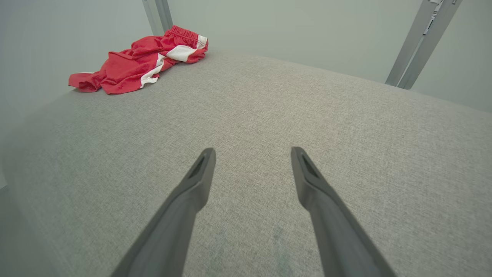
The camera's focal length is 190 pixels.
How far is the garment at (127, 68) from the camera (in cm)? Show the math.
Actual size ≈ 27.2 cm
Opposite edges: (78, 90), (203, 36)
Apparent size = sqrt((203 - 78)^2 + (90 - 36)^2) = 136 px
Distance from the camera = focal length * actual size / apparent size = 190 * 27.2 / 136 = 38.0 cm
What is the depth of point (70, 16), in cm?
57.8
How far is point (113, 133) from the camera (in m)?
0.27
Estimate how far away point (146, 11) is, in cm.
79.6
